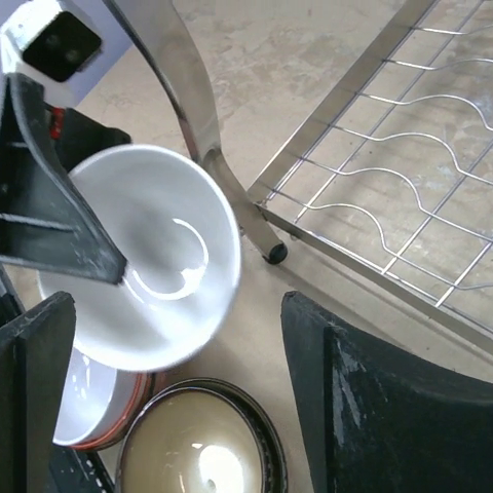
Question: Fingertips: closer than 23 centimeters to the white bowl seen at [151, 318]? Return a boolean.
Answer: true

